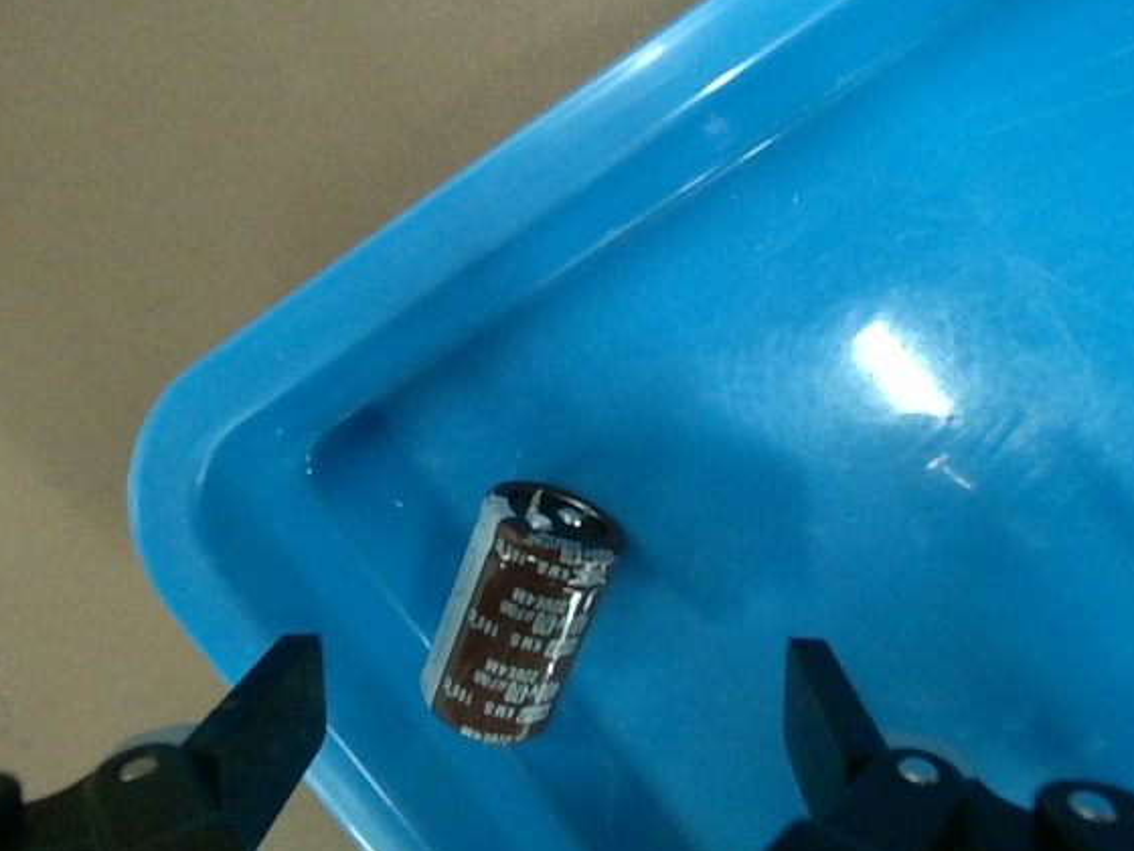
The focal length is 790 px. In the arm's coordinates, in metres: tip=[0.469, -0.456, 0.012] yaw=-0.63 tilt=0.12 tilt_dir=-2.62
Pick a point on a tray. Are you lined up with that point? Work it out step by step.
Tray: pixel (557, 195)
Where the gripper would land: (554, 682)
Offset right in the image ≈ 0.005 m
Offset up in the image ≈ 0.099 m
Image right, in the arm's axes = (cos(yaw), sin(yaw)) = (cos(-0.63), sin(-0.63)) = (0.808, -0.589)
Image up, in the arm's axes = (-sin(yaw), cos(yaw)) = (0.589, 0.808)
Move = offset right × image right + offset up × image up = 0.005 × (0.808, -0.589) + 0.099 × (0.589, 0.808) = (0.062, 0.077) m
New position = tip + move = (0.469, -0.456) + (0.062, 0.077) = (0.531, -0.379) m
Distance to move = √(0.062² + 0.077²) = 0.099 m
Lined up (within 0.02 m)? 0.099 ≥ 0.02, so no
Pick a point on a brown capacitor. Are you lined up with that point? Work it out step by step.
Brown capacitor: pixel (523, 614)
Where the gripper would land: (554, 682)
Offset right in the image ≈ -0.005 m
Offset up in the image ≈ 0.021 m
Image right, in the arm's axes = (cos(yaw), sin(yaw)) = (cos(-0.63), sin(-0.63)) = (0.808, -0.589)
Image up, in the arm's axes = (-sin(yaw), cos(yaw)) = (0.589, 0.808)
Move = offset right × image right + offset up × image up = -0.005 × (0.808, -0.589) + 0.021 × (0.589, 0.808) = (0.008, 0.020) m
New position = tip + move = (0.469, -0.456) + (0.008, 0.020) = (0.477, -0.436) m
Distance to move = √(0.008² + 0.020²) = 0.022 m
Lined up (within 0.02 m)? 0.022 ≥ 0.02, so no
